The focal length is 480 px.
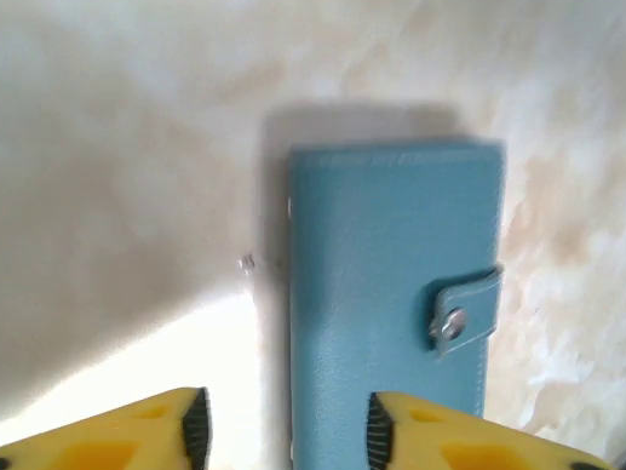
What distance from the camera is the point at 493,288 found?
154 millimetres

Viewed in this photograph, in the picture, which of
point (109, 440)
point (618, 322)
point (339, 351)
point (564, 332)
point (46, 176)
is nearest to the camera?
point (109, 440)

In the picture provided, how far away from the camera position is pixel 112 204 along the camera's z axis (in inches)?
4.11

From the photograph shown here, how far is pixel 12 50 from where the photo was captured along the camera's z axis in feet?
0.293

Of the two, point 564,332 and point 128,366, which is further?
point 564,332

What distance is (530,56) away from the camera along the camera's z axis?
180 mm

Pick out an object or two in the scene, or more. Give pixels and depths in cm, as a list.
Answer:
- card holder [394, 309]: 13.5 cm

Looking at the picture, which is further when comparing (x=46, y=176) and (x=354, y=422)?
(x=354, y=422)

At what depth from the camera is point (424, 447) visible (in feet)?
0.223

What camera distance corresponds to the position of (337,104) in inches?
5.30

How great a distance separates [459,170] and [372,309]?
0.157ft

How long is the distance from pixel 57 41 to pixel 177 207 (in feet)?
0.140

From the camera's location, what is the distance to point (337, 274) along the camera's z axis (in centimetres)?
12.5

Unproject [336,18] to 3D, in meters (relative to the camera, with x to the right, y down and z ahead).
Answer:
(0.006, -0.059, 0.130)

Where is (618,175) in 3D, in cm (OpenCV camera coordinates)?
(14.4, -2.8, 23.2)

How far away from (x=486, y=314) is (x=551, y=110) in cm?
9.2

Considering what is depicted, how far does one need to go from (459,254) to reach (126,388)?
0.327 ft

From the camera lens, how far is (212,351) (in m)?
0.125
